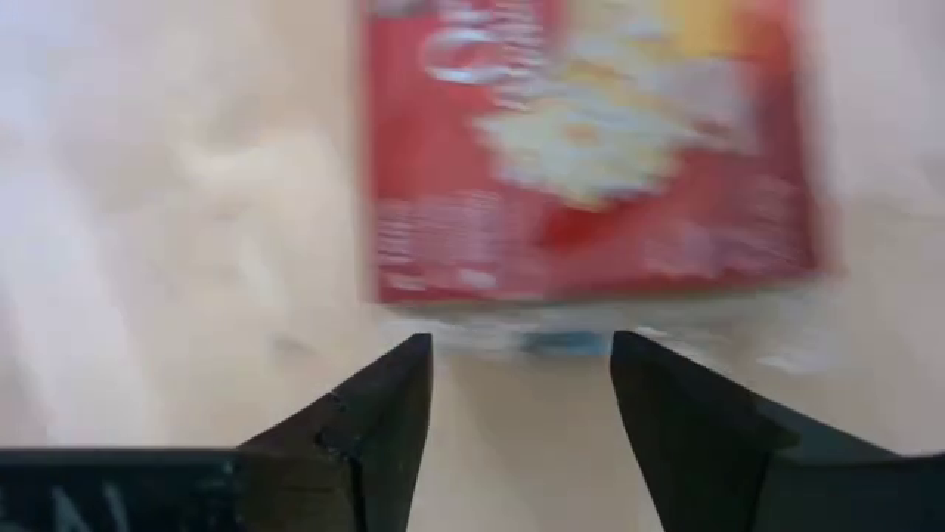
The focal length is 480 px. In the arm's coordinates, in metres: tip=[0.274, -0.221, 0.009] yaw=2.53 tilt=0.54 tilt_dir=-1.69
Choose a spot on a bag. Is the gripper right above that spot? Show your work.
Bag: at (592, 148)
Going straight down, the gripper lands at: (531, 346)
Offset right in the picture: about 0.017 m
Offset up in the picture: about 0.045 m
Picture right, in the arm's axes = (cos(yaw), sin(yaw)) = (cos(2.53), sin(2.53)) = (-0.819, 0.574)
Picture up, in the arm's axes = (-sin(yaw), cos(yaw)) = (-0.574, -0.819)
Move = offset right * picture right + offset up * picture up = 0.017 * (-0.819, 0.574) + 0.045 * (-0.574, -0.819) = (-0.040, -0.027) m
New position = tip + move = (0.274, -0.221) + (-0.040, -0.027) = (0.234, -0.248) m
Length of the move = sqrt((-0.040)^2 + (-0.027)^2) = 0.048 m
Lined up (within 0.02 m)? 0.048 >= 0.02, so no
